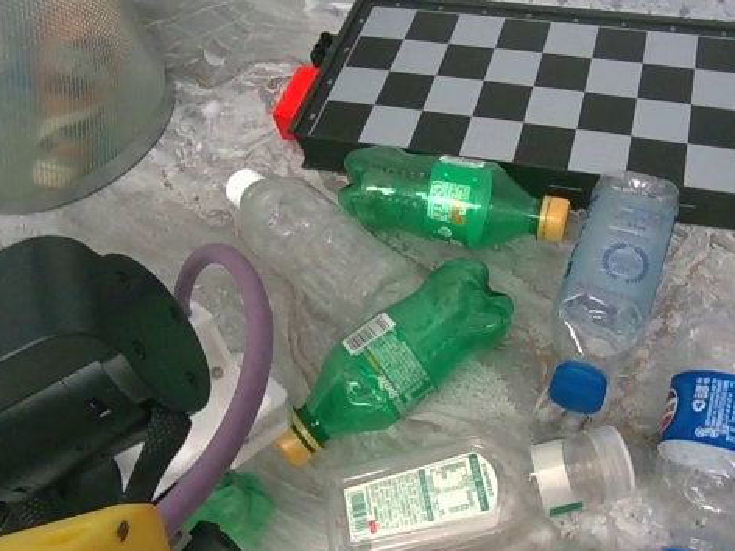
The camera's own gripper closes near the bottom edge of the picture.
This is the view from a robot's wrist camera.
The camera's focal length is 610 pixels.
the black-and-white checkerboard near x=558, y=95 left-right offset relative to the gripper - 7.7cm to the right
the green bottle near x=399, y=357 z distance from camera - 34.8cm
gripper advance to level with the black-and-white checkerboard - 41.9cm
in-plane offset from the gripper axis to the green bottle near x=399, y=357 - 3.4cm to the left; 10.6cm down
